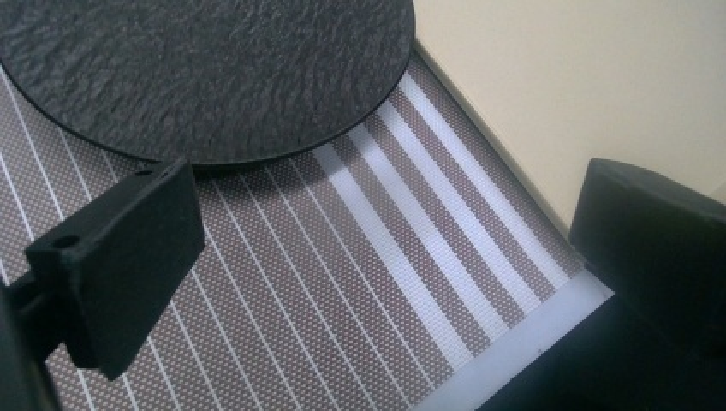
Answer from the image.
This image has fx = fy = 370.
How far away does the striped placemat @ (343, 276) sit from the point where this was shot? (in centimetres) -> Around 17.1 centimetres.
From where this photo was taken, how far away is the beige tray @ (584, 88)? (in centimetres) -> Around 23.8 centimetres.
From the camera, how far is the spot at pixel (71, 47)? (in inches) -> Around 6.9 inches.
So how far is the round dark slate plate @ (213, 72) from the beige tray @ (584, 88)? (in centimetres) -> Around 22.5 centimetres.
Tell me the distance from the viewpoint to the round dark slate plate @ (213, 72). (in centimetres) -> Around 18.7 centimetres.
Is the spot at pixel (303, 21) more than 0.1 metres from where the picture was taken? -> Yes.
